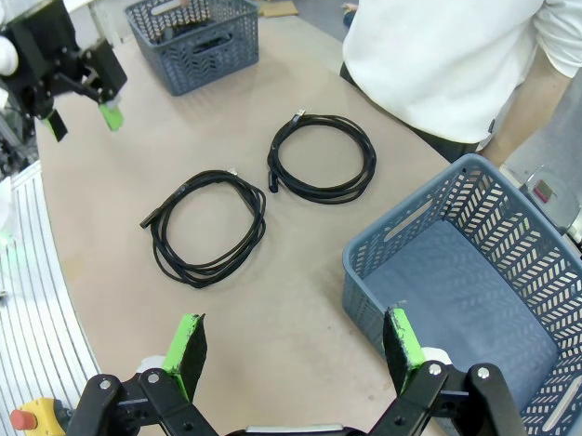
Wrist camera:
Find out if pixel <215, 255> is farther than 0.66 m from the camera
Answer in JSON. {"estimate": false}
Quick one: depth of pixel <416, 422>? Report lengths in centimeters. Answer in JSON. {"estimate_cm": 7}
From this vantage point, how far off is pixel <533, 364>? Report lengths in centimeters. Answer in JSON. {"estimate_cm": 33}
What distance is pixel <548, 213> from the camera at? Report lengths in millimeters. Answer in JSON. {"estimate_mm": 987}
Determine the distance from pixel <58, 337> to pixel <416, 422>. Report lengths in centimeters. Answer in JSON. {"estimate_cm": 67}
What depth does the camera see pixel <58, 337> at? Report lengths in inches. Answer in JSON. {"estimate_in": 20}
